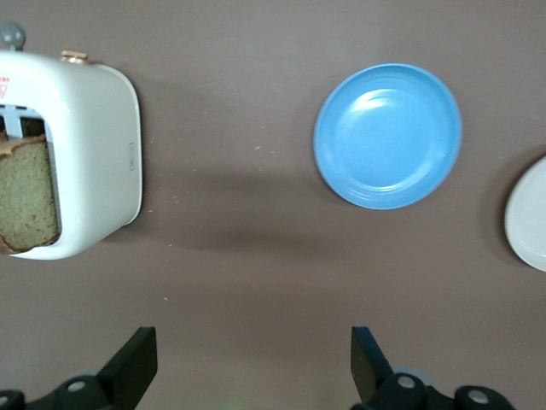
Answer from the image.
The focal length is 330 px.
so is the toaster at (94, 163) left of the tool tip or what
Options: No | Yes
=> Yes
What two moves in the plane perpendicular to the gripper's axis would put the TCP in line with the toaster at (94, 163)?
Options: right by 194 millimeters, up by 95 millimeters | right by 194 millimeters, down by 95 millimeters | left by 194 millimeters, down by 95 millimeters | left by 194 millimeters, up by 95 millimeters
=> left by 194 millimeters, up by 95 millimeters
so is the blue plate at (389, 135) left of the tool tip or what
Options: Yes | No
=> No
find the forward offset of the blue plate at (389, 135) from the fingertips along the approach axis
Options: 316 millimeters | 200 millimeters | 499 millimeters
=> 316 millimeters
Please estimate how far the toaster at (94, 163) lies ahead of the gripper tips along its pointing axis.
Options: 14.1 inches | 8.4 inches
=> 8.4 inches
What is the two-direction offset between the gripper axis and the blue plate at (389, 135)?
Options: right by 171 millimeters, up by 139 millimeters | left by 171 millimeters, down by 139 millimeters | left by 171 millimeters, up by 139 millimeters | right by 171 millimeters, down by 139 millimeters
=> right by 171 millimeters, up by 139 millimeters
